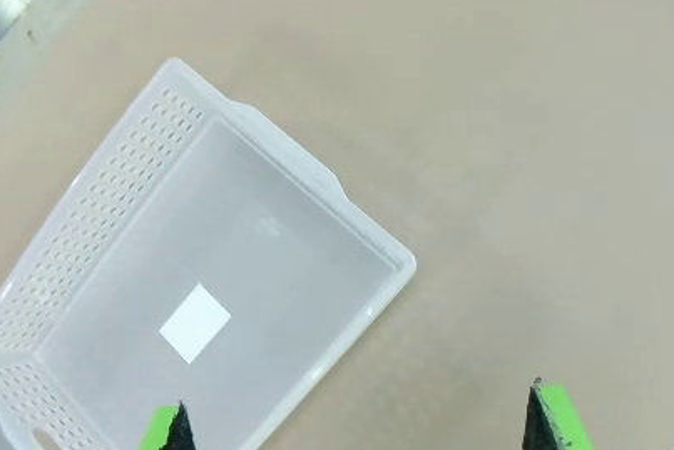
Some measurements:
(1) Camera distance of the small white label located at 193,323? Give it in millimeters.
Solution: 436 millimeters
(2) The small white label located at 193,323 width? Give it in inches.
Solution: 1.4 inches
